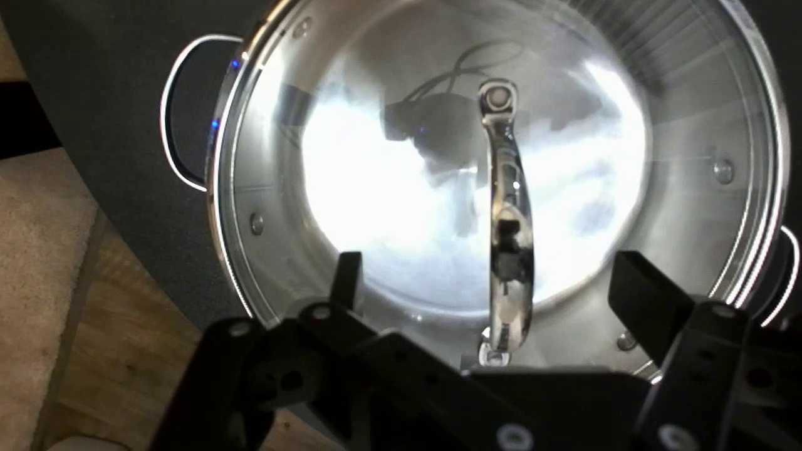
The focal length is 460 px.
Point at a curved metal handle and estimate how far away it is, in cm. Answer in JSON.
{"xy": [510, 212], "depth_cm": 14.2}
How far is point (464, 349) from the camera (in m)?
0.32
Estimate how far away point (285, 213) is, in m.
0.30
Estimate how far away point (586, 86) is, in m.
0.28
